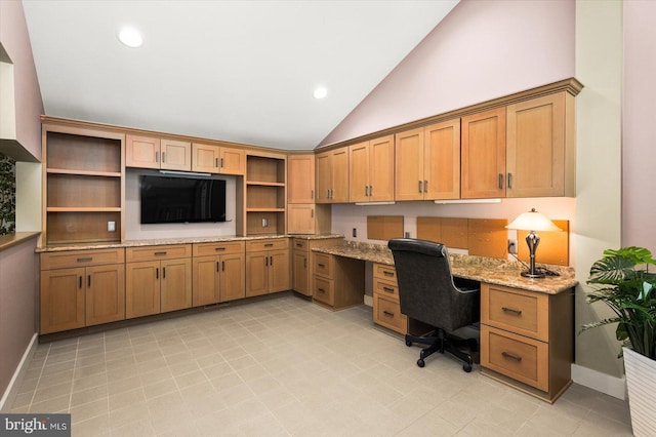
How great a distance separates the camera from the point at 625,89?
7.61 feet

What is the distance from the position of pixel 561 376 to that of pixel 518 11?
10.1ft

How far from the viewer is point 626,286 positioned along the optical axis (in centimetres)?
179

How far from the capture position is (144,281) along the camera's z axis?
3.65 metres

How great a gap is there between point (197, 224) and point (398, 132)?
9.96 feet

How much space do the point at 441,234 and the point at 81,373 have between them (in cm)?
357

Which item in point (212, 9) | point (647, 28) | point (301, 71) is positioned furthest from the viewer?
point (301, 71)

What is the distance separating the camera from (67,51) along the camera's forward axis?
2857 millimetres

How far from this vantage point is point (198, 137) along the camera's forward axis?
165 inches

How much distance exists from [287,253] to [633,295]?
12.5 feet

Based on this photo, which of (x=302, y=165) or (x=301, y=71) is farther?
(x=302, y=165)

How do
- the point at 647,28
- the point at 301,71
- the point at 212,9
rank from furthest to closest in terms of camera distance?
the point at 301,71 > the point at 212,9 > the point at 647,28

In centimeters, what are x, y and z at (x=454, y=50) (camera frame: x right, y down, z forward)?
(135, -179, 337)

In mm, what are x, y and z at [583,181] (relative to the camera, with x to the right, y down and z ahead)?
(1936, -283, 2396)

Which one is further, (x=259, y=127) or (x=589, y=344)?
(x=259, y=127)

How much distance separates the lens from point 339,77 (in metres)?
4.01

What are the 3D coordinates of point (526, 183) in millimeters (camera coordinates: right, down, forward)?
(1571, -280, 2508)

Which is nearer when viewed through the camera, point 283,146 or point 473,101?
point 473,101

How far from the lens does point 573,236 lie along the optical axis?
2.55m

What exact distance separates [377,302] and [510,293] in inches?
57.0

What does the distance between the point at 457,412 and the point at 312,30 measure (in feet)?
11.7

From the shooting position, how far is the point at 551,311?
2.20m

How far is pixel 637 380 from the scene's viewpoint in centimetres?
180
